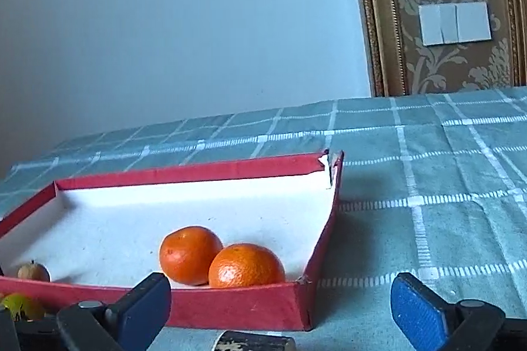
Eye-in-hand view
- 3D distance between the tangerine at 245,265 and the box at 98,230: 21.8 centimetres
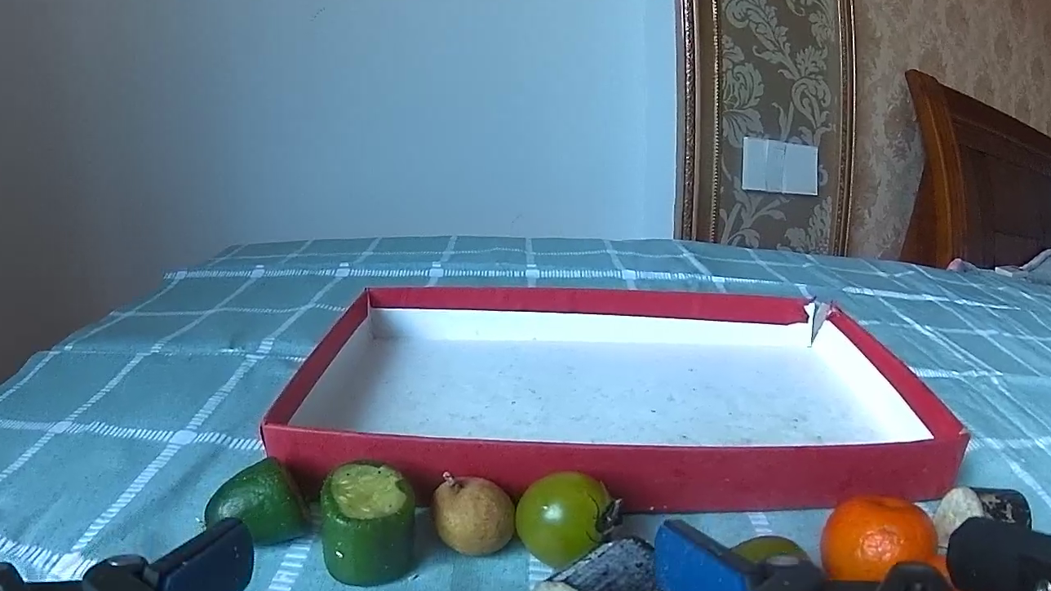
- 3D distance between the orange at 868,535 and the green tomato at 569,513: 10.4 centimetres
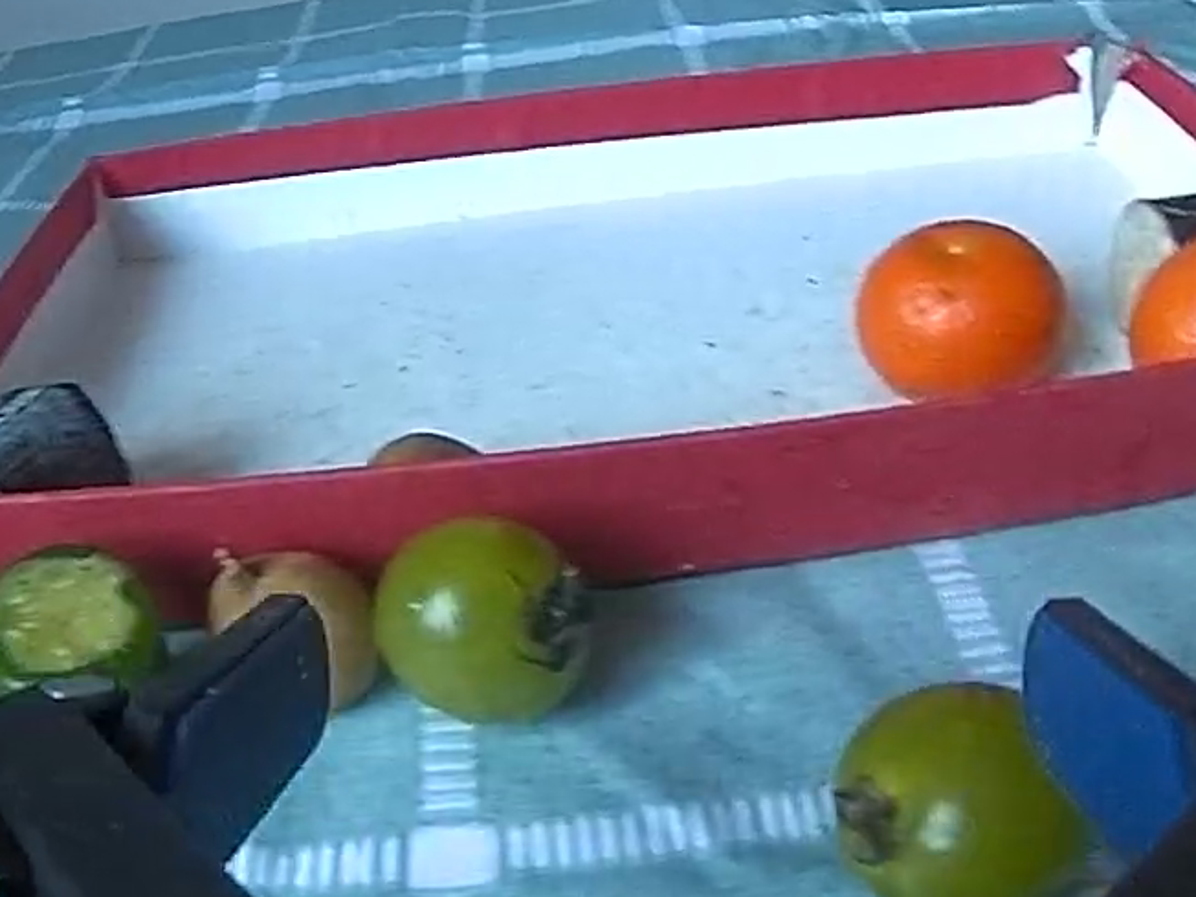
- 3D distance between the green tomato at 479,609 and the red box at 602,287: 16.0 centimetres
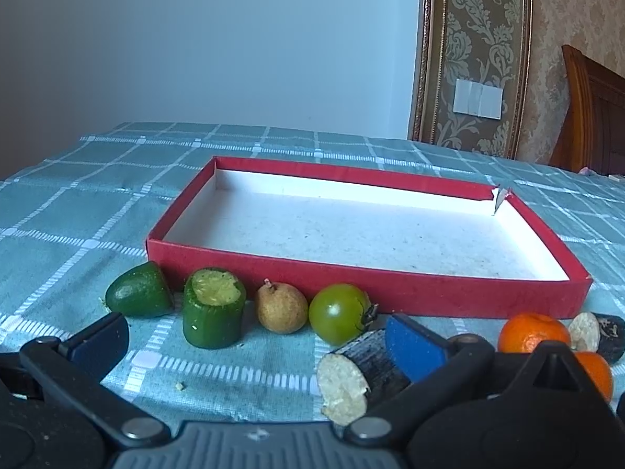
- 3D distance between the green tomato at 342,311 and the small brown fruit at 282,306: 3.2 centimetres
